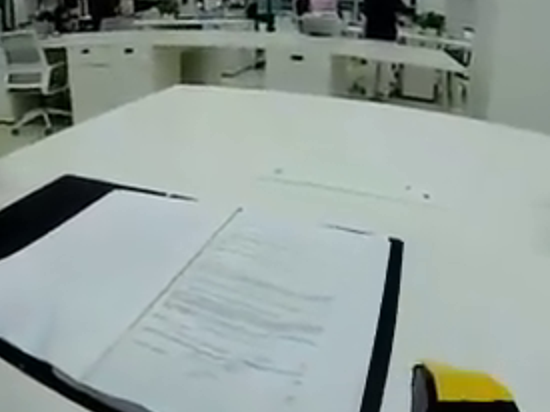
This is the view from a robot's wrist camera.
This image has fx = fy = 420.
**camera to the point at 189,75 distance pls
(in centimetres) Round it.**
The depth is 328 centimetres.

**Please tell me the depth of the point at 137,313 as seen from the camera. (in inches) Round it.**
Depth: 13 inches.

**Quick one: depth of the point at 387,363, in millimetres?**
The point at 387,363 sits about 312 millimetres away.

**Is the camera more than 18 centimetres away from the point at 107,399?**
yes

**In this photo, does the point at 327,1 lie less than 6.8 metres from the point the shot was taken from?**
yes

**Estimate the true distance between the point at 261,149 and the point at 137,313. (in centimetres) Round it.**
46 centimetres or so.

